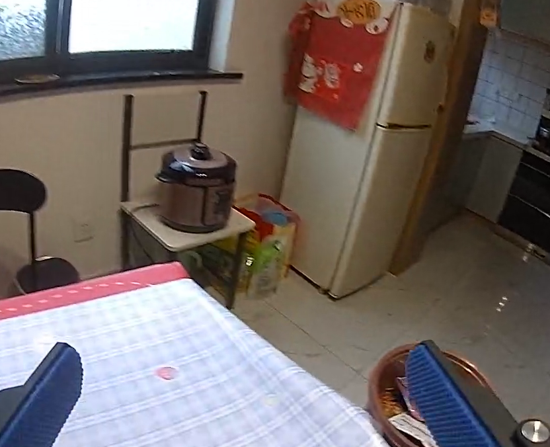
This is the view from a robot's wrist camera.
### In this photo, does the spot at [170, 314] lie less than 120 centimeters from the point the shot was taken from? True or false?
True.

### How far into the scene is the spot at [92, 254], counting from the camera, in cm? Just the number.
155.8

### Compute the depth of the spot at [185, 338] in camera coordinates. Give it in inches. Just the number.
22.6

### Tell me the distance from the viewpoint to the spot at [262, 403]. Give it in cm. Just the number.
49.0

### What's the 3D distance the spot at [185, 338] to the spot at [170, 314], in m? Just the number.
0.056

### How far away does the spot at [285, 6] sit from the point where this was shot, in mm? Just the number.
1655

